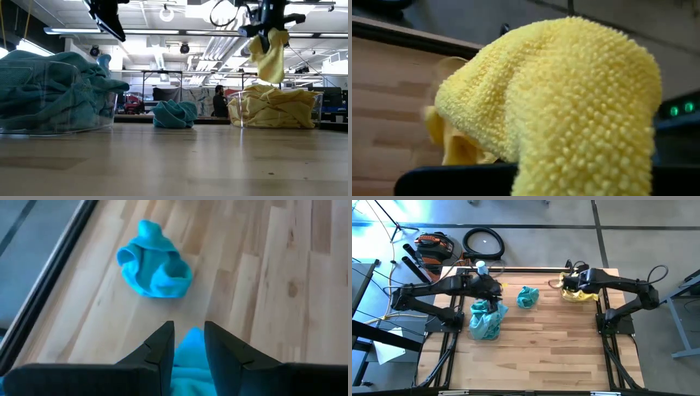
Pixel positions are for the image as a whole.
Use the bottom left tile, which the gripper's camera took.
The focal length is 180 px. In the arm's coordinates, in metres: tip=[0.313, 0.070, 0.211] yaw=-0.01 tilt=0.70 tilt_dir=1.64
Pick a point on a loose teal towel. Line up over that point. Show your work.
Loose teal towel: at (155, 267)
Spot straight below the gripper: (190, 347)
Offset right in the image ≈ -0.057 m
Offset up in the image ≈ 0.141 m
Image right, in the arm's axes = (cos(yaw), sin(yaw)) = (cos(-0.01), sin(-0.01)) = (1.000, -0.010)
Image up, in the arm's axes = (-sin(yaw), cos(yaw)) = (0.010, 1.000)
Move = offset right × image right + offset up × image up = -0.057 × (1.000, -0.010) + 0.141 × (0.010, 1.000) = (-0.056, 0.142) m
New position = tip + move = (0.313, 0.070) + (-0.056, 0.142) = (0.257, 0.212) m
Length of the move = √((-0.056)² + 0.142²) = 0.153 m
Lined up before the move (within 0.02 m)? 0.153 ≥ 0.02, so no
